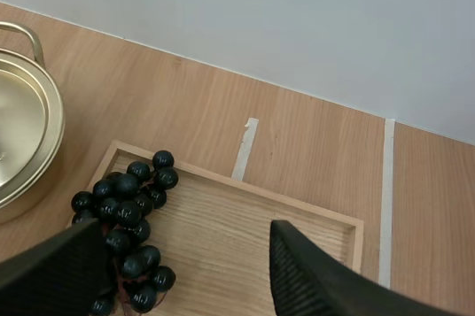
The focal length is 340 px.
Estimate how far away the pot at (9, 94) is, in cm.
30.6
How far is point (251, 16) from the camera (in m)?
0.354
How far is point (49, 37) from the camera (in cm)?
42.4
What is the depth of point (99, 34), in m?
0.436
